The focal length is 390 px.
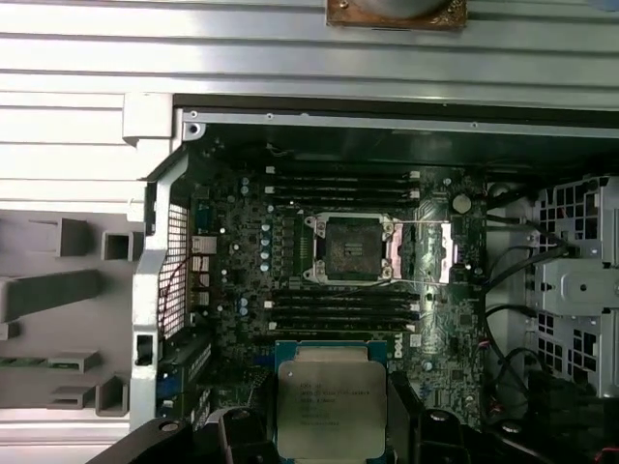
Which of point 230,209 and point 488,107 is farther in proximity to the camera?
point 230,209

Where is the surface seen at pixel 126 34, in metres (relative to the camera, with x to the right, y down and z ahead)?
(-0.200, -0.224, 0.417)

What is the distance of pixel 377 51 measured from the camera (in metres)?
0.427

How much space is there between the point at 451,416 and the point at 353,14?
1.405ft

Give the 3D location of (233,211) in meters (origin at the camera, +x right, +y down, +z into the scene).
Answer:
(-0.078, -0.027, 0.400)

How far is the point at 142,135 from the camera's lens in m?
0.249

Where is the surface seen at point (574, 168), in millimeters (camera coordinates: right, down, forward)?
(265, -68, 377)

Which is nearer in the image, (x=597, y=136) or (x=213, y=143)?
(x=597, y=136)

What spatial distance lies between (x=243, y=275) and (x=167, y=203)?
152 mm

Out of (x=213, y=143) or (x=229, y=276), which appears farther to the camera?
(x=229, y=276)

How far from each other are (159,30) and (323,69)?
0.186 m

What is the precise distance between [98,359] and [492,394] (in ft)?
1.385

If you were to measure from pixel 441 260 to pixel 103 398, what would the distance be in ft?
1.184

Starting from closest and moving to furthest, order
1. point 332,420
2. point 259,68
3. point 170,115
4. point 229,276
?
point 332,420 < point 170,115 < point 229,276 < point 259,68

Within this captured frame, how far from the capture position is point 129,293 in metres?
0.407

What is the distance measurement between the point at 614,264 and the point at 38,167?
57.5cm

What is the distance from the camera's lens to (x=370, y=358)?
160mm

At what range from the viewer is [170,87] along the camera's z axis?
1.371 feet

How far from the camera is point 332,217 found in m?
0.401

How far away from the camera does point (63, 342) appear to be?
402 mm

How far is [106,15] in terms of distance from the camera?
1.368 ft

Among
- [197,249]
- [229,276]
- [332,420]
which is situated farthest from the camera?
[229,276]

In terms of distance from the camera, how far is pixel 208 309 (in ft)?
1.288
